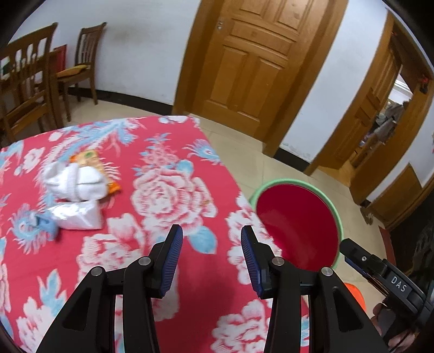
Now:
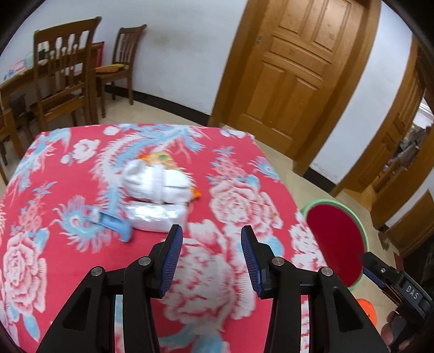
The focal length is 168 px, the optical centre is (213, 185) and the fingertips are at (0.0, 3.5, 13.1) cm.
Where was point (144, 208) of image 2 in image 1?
[62, 208]
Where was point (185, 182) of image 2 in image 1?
[98, 177]
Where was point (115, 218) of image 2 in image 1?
[46, 220]
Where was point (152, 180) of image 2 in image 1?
[67, 180]
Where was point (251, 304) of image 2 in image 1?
[174, 306]
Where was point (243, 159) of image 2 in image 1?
[178, 145]
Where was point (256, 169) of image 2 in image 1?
[192, 153]
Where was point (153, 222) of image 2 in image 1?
[70, 220]
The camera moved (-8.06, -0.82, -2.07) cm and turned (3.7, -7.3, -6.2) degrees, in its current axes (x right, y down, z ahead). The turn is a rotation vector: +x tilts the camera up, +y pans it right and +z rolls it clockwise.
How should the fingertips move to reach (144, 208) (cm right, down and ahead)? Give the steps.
Same point in image 1: (62, 208)
Lens distortion: too large to triangulate
Depth ≈ 17.0 cm
Right of the camera ≈ -7.4 cm
Down from the camera ≈ 2.5 cm
From the fingertips = (right, down, depth) - fingertips = (-7.4, 2.5, 17.0) - (0.0, 3.5, 13.1) = (-7.4, -1.0, 3.9) cm
Between the fingers? no
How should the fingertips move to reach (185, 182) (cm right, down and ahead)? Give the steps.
Same point in image 1: (98, 177)
Lens distortion: too large to triangulate
Depth ≈ 19.8 cm
Right of the camera = (x - centre x) * depth / focal length = (185 - 213) * 19.8 / 168 = -3.3 cm
Down from the camera = (y - centre y) * depth / focal length = (182 - 185) * 19.8 / 168 = -0.4 cm
From the fingertips = (right, down, depth) - fingertips = (-3.3, -0.4, 19.8) - (0.0, 3.5, 13.1) = (-3.3, -3.9, 6.7) cm
Between the fingers? no
